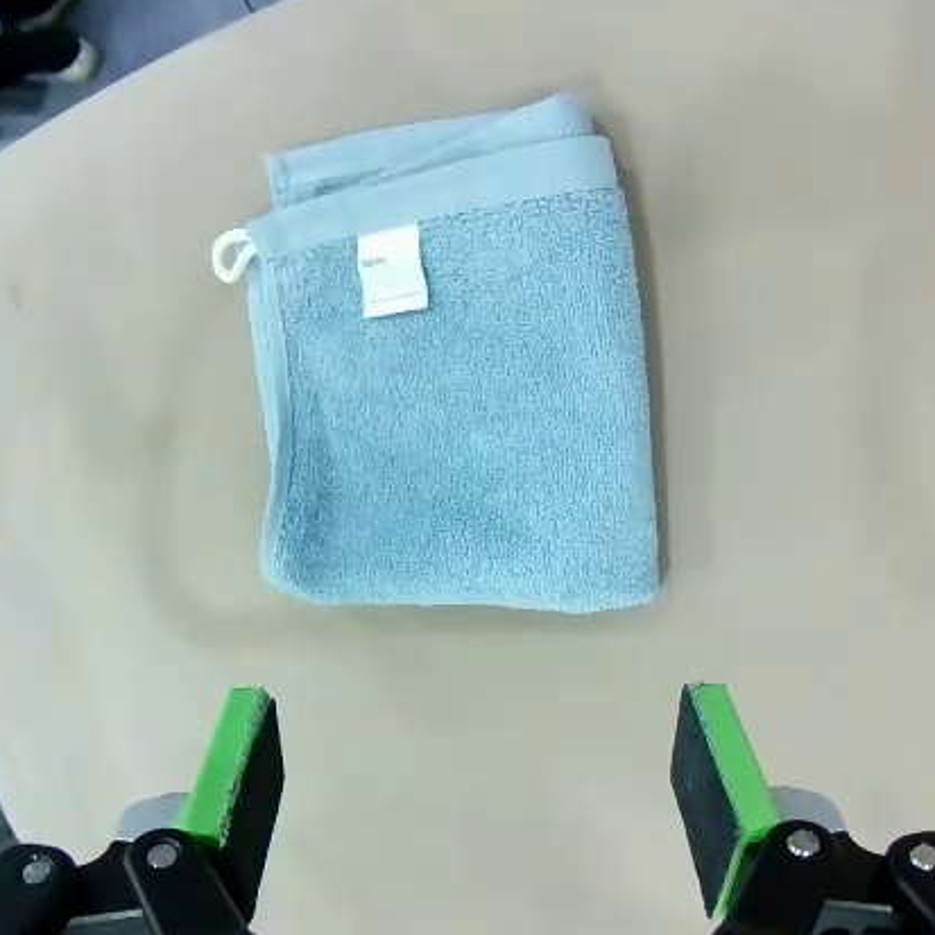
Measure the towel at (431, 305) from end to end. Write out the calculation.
Actual span ≈ 19.6 cm
Edge pixels: (404, 127), (476, 602)
Span in pixels = √((476 − 404)² + (602 − 127)²) = 480 px
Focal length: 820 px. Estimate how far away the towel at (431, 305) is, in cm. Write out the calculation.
Depth = focal length × actual span / span in pixels = 820 × 19.6 / 480 = 33.5 cm
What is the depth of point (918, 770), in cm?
27.0
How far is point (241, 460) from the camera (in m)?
0.401
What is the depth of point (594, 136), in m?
0.263
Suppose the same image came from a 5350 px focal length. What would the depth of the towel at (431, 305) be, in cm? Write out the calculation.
Depth = focal length × actual span / span in pixels = 5350 × 19.6 / 480 = 218.5 cm
